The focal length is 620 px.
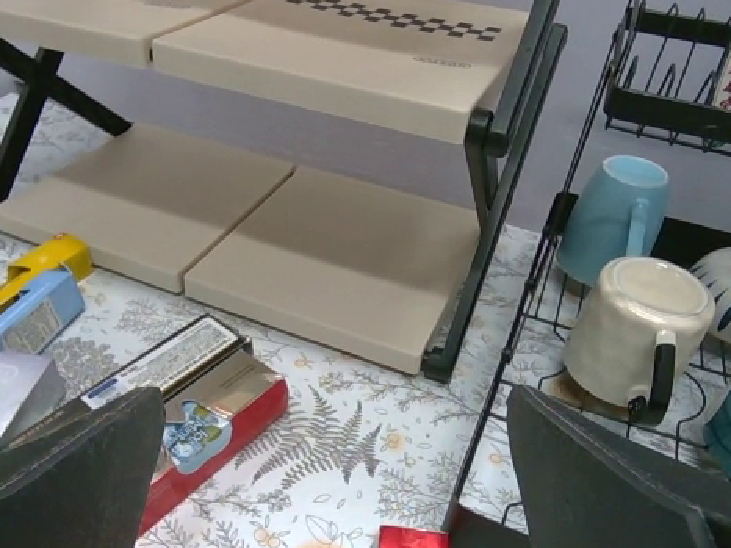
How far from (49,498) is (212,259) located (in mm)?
504

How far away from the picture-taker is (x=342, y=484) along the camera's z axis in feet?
1.41

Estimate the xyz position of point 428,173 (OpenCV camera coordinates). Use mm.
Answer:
(69, -110, 694)

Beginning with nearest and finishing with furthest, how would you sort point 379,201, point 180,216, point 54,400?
point 54,400
point 180,216
point 379,201

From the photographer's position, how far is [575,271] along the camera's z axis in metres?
0.60

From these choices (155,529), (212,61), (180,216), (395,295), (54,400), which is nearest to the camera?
(155,529)

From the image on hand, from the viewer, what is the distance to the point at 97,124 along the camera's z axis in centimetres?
73.3

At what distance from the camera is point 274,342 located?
0.54 m

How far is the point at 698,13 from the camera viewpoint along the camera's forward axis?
0.55 meters

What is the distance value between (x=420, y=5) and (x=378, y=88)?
0.701 ft

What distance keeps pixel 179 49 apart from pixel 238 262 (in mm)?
210

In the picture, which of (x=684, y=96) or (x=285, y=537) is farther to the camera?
(x=684, y=96)

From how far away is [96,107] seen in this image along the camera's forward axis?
0.72 meters

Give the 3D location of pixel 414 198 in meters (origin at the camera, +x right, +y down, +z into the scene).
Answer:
(0.053, -0.083, 0.696)

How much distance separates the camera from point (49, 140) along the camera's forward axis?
31.57 inches

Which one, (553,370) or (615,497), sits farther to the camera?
(553,370)

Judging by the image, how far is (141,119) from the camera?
85.0cm

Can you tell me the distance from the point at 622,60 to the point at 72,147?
658 millimetres

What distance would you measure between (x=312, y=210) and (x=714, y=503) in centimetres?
60.1

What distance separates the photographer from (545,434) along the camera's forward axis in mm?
120

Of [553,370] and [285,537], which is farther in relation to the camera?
[553,370]

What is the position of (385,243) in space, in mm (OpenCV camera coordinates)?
(20, -30, 624)

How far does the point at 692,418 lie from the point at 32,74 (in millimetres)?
696
